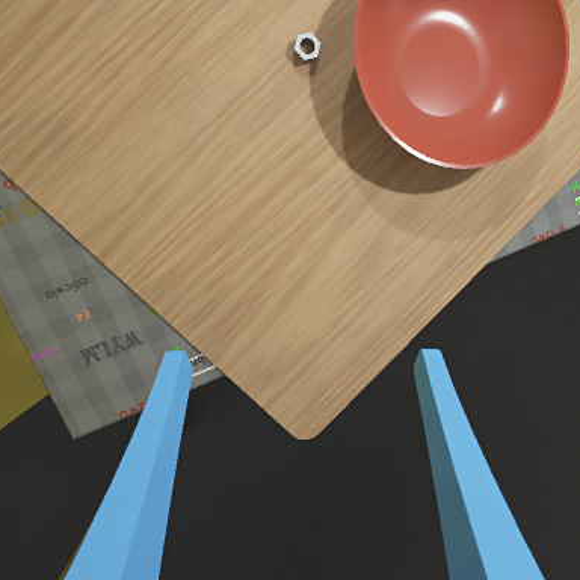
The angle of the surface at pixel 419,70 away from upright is 90 degrees.
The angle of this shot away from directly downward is 9 degrees.
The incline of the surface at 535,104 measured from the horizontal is 57 degrees.
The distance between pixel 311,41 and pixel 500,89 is 7 inches.
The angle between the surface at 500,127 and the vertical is 48 degrees.
